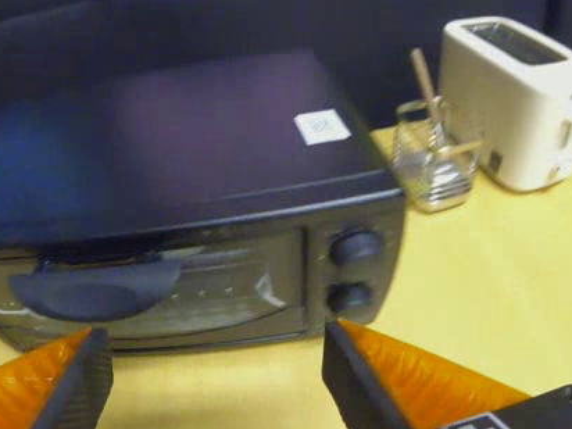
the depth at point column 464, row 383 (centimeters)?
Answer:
11.2cm
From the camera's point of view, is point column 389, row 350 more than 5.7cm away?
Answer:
yes
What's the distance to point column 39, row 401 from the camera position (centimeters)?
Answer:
9.8cm
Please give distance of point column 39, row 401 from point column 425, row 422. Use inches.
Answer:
3.9in
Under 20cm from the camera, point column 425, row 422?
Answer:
yes
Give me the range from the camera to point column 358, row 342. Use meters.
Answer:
0.142m
